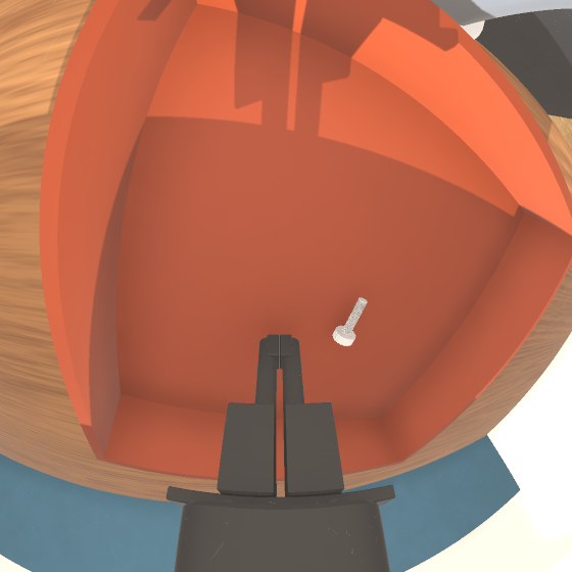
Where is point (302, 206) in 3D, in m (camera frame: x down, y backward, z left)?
(-0.039, -0.124, -0.008)

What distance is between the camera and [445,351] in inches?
8.26

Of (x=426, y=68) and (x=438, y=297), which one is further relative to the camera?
(x=438, y=297)

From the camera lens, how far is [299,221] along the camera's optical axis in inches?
5.04

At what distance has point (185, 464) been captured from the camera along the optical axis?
0.147 m

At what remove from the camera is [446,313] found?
0.615 ft

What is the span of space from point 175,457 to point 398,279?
20.0 centimetres

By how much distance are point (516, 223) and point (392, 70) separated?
0.169 metres

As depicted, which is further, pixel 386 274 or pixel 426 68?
pixel 386 274

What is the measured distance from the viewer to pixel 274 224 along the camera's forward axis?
0.415 ft

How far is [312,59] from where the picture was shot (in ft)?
0.285

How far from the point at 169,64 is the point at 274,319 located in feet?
0.487

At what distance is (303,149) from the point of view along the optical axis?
0.110 metres

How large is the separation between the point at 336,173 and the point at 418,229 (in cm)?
6.4

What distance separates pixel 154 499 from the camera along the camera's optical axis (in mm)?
351

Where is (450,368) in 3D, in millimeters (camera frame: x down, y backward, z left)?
(76, -199, -152)

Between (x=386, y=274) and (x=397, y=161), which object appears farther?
(x=386, y=274)

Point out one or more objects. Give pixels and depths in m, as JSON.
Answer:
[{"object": "bolt", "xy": [345, 332], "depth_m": 0.161}, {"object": "bin", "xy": [289, 222], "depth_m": 0.127}]
